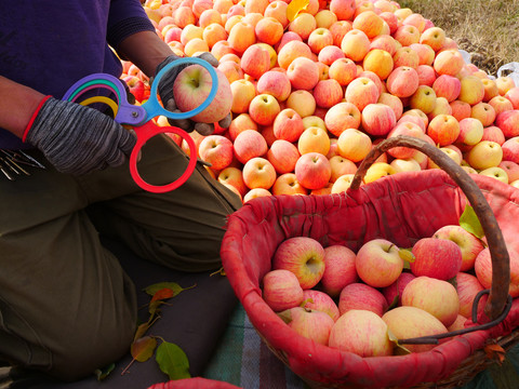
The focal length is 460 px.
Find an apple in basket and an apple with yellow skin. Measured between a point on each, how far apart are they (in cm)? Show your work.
Apple in basket: at (361, 334), depth: about 58.4 cm
Apple with yellow skin: at (413, 325), depth: about 61.0 cm
Gap in the image plane: about 7.5 cm
Depth gap = 61.0 - 58.4 = 2.6 cm
Straight-line distance = sqrt(gap in the image plane^2 + depth gap^2) = sqrt(7.5^2 + 2.6^2) = 7.9 cm
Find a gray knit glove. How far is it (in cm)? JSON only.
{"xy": [78, 137], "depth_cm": 63.0}
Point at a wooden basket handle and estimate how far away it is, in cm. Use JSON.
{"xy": [474, 200], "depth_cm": 52.7}
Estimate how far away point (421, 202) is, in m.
0.830
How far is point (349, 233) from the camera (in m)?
0.825
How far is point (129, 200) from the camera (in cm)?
90.2
